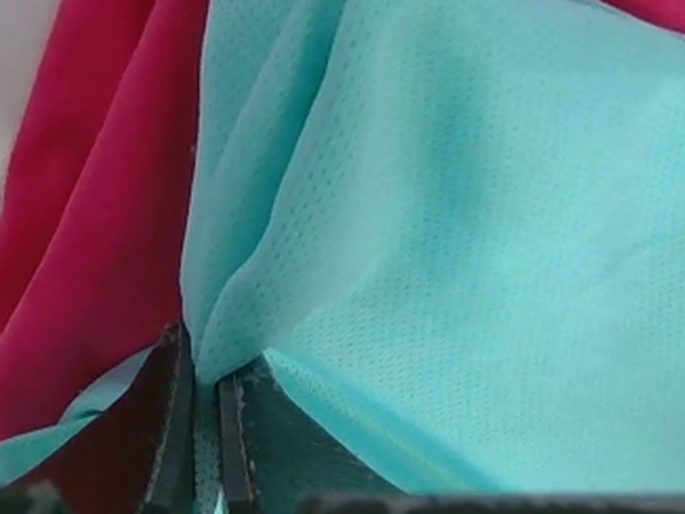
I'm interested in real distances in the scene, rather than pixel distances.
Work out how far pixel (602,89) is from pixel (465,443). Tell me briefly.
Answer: Close to 0.083m.
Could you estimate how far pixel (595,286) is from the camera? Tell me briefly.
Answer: Looks like 0.197m.
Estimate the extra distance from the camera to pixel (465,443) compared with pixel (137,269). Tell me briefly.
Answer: It's 0.037m deeper.
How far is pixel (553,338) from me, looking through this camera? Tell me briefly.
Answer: The camera is 0.198m from pixel (553,338).
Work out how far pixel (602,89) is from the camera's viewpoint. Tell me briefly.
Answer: Looks like 0.170m.
